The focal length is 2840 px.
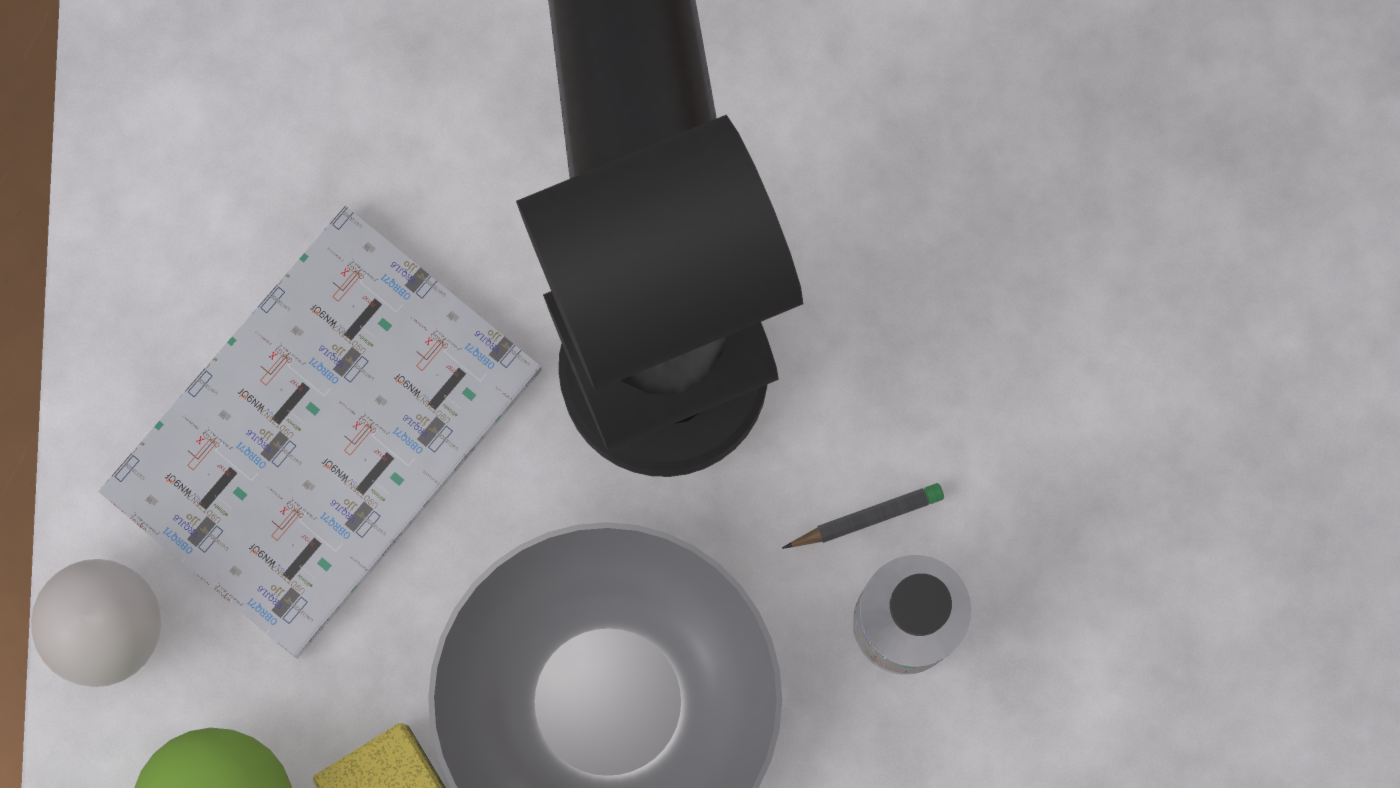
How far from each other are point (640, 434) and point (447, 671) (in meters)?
0.177

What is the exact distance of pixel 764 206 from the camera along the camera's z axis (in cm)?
112.6

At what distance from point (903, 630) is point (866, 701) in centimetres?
11.8

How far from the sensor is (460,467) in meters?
1.532

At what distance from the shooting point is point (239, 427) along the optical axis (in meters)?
1.523

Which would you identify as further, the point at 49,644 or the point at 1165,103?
the point at 1165,103

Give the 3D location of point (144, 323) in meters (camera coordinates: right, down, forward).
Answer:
(-0.302, -0.038, 1.545)

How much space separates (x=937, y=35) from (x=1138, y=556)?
0.306m

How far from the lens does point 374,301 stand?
1534 mm

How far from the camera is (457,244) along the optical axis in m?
1.551

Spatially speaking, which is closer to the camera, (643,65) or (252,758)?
(643,65)

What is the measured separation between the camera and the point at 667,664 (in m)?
1.511

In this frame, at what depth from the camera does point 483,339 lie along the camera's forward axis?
1530 millimetres

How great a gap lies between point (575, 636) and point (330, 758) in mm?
145

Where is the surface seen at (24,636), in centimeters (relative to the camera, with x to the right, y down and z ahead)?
(-54.4, 19.5, 229.1)

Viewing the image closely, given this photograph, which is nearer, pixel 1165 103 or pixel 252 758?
pixel 252 758

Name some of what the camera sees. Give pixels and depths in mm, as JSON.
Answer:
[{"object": "bowl", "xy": [605, 669], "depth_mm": 1511}, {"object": "pencil", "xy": [871, 516], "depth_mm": 1518}]

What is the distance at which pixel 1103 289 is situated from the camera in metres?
1.546
